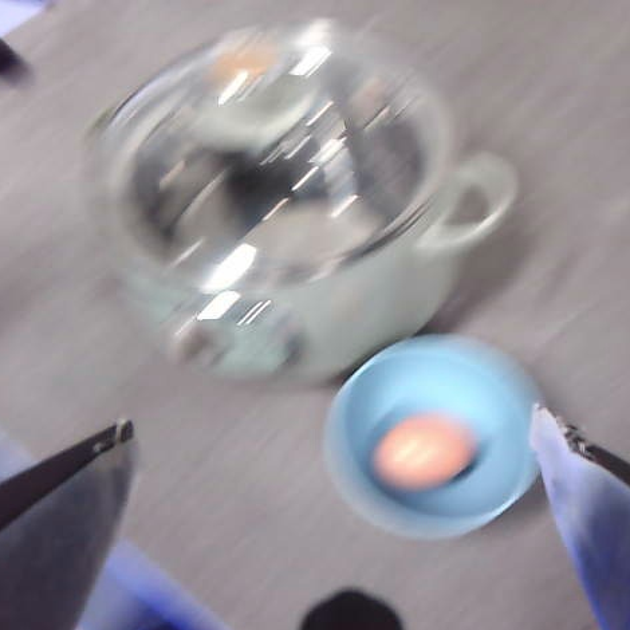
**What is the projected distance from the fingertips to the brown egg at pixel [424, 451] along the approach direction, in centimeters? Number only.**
19.7

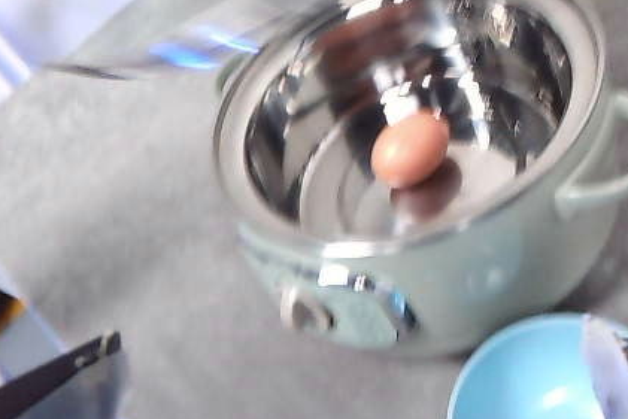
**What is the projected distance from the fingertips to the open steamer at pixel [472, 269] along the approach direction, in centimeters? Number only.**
20.2

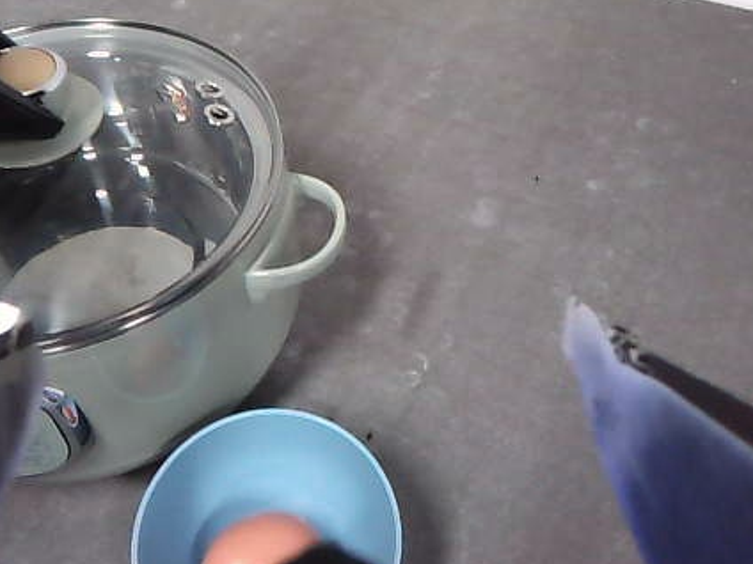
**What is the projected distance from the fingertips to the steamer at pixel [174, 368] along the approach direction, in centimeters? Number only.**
20.5

